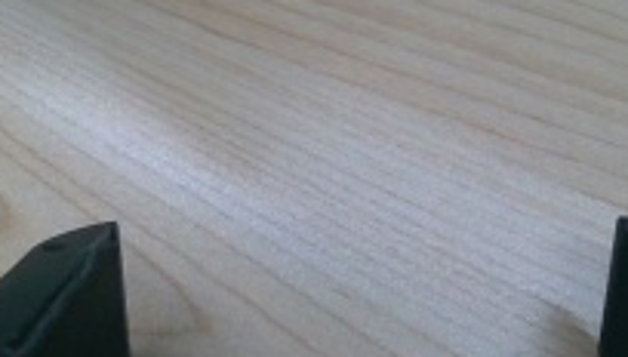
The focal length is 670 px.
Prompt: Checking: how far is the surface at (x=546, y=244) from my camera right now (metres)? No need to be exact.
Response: The surface at (x=546, y=244) has a depth from the camera of 0.12m.

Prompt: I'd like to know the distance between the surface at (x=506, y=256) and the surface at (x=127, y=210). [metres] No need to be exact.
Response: The 3D distance between the surface at (x=506, y=256) and the surface at (x=127, y=210) comes to 0.07m.

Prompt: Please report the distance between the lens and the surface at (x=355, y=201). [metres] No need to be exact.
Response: The depth of the surface at (x=355, y=201) is 0.12m.

